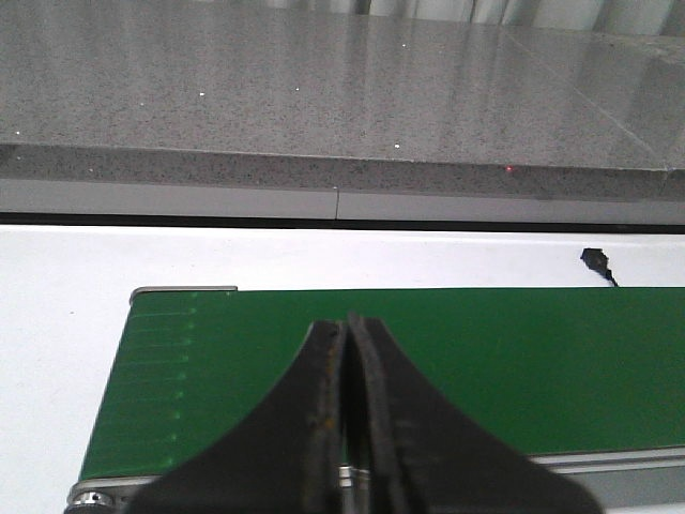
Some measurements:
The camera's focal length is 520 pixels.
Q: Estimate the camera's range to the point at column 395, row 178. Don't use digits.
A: Five hundred eighty-one millimetres
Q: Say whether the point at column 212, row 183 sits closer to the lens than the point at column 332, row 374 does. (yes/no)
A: No
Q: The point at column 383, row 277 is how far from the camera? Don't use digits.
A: Five hundred fifty-four millimetres
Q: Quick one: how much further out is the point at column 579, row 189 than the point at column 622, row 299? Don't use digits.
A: One hundred fifty-nine millimetres
